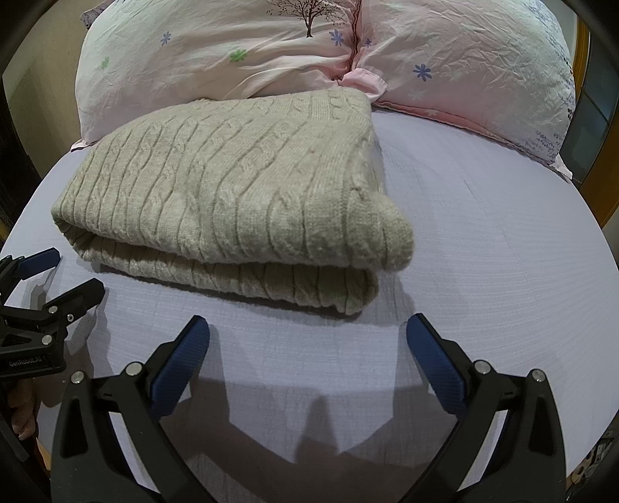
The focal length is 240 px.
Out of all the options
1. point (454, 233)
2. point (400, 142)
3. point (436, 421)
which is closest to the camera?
point (436, 421)

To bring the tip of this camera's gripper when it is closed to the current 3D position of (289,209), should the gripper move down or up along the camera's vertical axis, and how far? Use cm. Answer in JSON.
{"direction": "up", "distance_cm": 5.2}

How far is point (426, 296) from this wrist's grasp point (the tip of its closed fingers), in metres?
0.072

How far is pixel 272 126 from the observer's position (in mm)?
123

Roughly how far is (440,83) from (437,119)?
0.059m

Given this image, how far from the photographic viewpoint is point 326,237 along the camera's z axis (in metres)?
0.086

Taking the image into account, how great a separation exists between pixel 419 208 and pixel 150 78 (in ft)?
1.218

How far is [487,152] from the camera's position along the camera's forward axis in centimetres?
23.9

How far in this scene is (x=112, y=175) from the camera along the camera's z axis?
0.108 metres

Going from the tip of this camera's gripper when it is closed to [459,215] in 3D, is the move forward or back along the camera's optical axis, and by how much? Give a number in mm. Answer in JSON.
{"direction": "forward", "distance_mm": 40}

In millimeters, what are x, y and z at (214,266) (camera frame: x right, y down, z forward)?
(-49, 7, 117)

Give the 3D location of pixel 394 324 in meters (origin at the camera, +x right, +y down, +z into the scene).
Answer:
(0.047, 0.040, 0.120)

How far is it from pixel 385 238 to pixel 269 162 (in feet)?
0.205

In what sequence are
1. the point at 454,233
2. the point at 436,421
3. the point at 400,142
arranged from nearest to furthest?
the point at 436,421
the point at 454,233
the point at 400,142

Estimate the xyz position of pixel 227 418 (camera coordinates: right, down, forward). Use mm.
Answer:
(-39, 81, 90)

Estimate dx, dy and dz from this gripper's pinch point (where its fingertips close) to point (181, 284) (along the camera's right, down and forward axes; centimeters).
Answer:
(-7.9, -1.7, 0.1)

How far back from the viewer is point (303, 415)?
0.092m

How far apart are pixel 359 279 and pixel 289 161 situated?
0.064 metres

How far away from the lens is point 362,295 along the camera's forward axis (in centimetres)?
10.9

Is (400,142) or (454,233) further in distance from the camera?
(400,142)

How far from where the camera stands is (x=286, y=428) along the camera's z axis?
0.088 metres

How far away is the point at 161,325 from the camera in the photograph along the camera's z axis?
114mm

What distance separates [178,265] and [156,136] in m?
0.086

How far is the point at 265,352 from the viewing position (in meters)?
0.111

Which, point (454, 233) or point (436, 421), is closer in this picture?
point (436, 421)

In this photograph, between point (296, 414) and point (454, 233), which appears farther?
point (454, 233)

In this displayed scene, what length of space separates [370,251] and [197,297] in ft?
0.326
